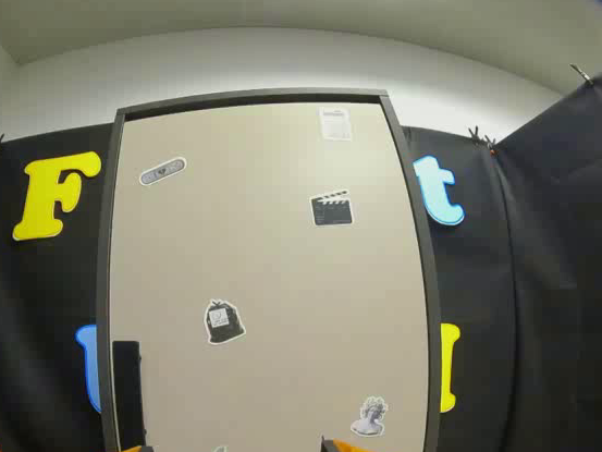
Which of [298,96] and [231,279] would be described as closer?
[231,279]

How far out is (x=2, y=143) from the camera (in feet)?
3.066

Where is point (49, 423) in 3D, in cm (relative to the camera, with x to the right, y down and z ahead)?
(-64.5, 56.6, 59.6)

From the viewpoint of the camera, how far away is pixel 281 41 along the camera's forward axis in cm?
146.7

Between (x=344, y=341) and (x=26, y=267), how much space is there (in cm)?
92.7

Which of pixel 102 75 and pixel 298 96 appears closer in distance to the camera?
pixel 298 96

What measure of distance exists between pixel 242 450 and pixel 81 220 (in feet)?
2.785

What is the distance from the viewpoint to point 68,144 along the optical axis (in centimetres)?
95.6

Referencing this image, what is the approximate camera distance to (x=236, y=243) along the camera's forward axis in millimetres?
384

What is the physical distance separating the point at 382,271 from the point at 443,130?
1218 mm

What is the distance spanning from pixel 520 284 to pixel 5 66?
2464 mm

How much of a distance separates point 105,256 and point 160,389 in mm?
196

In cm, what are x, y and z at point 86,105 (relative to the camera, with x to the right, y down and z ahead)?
(-81.9, -60.9, 116.2)

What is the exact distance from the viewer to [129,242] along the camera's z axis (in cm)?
38.3

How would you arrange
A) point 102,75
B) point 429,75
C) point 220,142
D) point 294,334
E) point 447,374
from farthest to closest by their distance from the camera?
point 429,75
point 102,75
point 447,374
point 220,142
point 294,334

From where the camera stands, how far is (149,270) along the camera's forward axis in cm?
37.0

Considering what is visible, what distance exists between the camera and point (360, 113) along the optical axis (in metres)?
0.454

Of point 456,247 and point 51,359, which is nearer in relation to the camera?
point 51,359

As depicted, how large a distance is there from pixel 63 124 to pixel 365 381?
4.643ft

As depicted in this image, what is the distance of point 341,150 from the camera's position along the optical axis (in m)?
0.430

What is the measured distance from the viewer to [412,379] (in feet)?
1.084

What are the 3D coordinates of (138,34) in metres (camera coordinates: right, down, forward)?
(-0.720, -1.153, 1.393)

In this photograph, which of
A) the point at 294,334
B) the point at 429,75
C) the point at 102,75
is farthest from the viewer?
the point at 429,75
